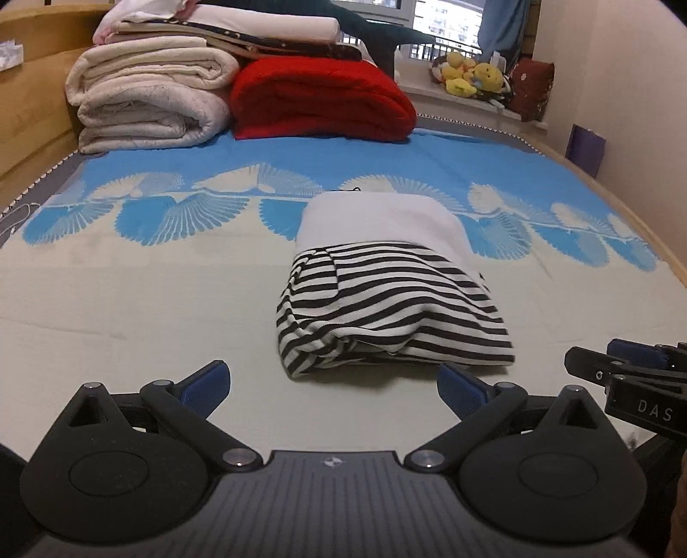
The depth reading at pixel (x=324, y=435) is 26.8 centimeters.
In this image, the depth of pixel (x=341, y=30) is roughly 83.6 centimeters.
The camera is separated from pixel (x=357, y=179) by 69.2 centimeters.
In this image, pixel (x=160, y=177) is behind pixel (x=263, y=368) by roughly 32.9 centimeters.
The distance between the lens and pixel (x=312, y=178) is 66.8 centimeters.
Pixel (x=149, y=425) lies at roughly 7.9 centimeters from the camera.
